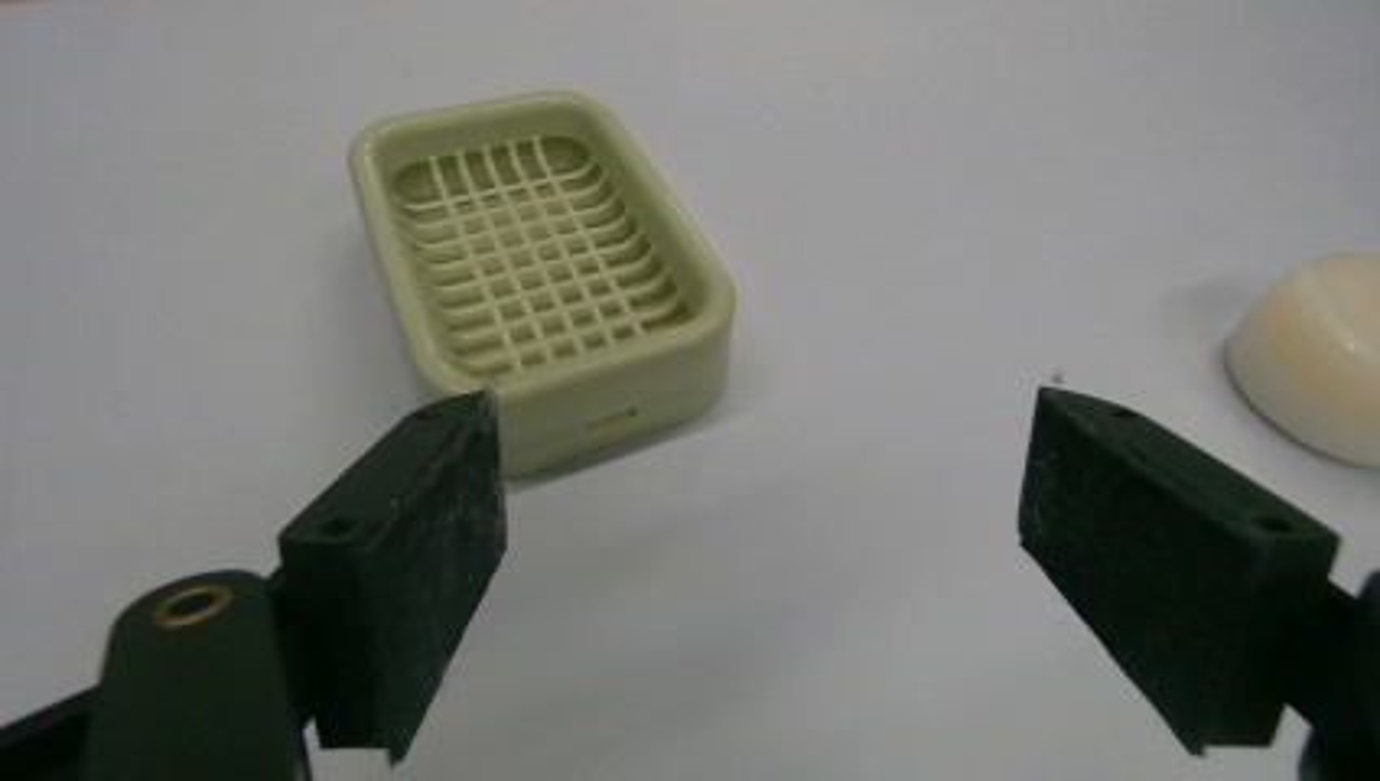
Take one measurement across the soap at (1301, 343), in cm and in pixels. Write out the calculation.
Real size ~ 5.5 cm
Edge pixels: (1301, 265), (1301, 444)
Size in the image = 444 - 265 = 179 px
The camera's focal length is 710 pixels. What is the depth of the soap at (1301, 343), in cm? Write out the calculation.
Depth = focal length * real size / size in the image = 710 * 5.5 / 179 = 21.8 cm
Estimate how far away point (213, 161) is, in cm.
25.3
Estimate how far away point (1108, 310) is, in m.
0.246
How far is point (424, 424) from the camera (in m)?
0.088
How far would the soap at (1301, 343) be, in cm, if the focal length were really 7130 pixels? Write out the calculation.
Depth = focal length * real size / size in the image = 7130 * 5.5 / 179 = 219.1 cm
